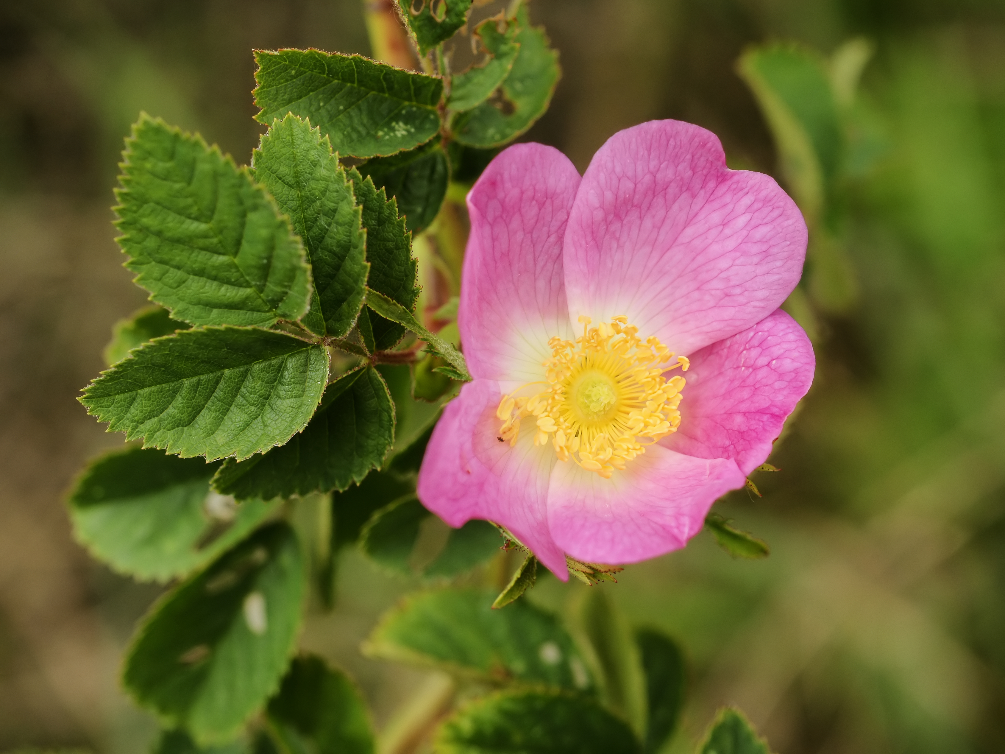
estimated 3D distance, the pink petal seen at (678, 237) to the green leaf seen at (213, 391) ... 4.5 centimeters
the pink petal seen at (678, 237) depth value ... 11.7 centimeters
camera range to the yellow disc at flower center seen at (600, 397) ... 13.0 centimeters
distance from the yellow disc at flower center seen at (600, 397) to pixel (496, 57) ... 3.6 centimeters
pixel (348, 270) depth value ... 10.2 centimeters
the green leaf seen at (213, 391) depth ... 10.3 centimeters
